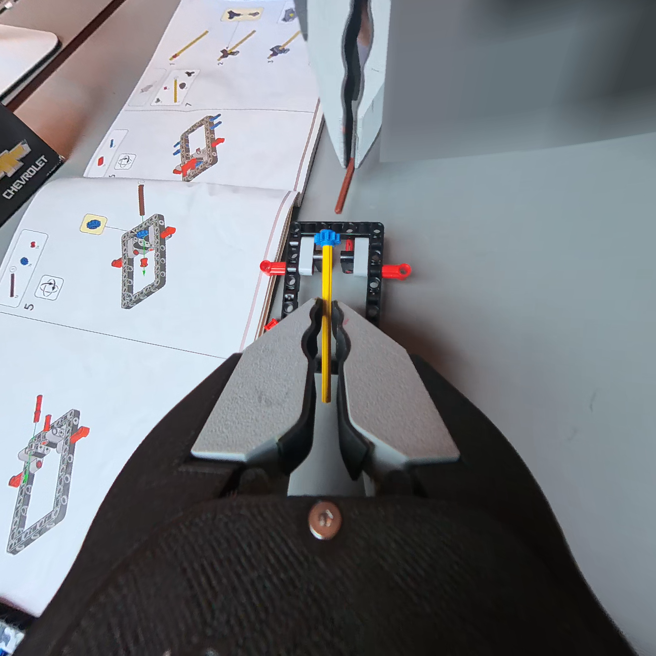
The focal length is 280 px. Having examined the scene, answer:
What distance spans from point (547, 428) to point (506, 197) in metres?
0.148

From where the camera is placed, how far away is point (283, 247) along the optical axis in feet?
0.605

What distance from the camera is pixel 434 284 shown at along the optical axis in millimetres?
172

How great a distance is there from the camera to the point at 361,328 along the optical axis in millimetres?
108

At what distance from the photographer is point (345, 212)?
7.78 inches

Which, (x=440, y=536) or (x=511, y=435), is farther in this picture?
(x=511, y=435)

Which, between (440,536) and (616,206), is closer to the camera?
(440,536)

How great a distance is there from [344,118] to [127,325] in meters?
0.184

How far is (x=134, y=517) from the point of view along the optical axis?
0.054 m

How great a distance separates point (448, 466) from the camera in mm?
63

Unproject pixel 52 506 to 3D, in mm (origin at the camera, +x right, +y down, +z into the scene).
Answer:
(-148, 96, 148)

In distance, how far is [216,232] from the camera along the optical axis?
0.192 m

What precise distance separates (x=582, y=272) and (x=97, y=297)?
310 mm

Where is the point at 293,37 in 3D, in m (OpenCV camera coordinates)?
(-0.034, -0.285, 0.270)

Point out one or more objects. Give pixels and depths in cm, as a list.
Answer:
- black box [21, 170]: 22.6 cm
- open instruction booklet [177, 284]: 18.5 cm
- yellow axle [326, 284]: 14.4 cm
- grey table [514, 319]: 15.9 cm
- blue gear [326, 237]: 14.2 cm

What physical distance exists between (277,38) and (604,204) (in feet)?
1.054

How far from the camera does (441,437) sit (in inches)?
2.69
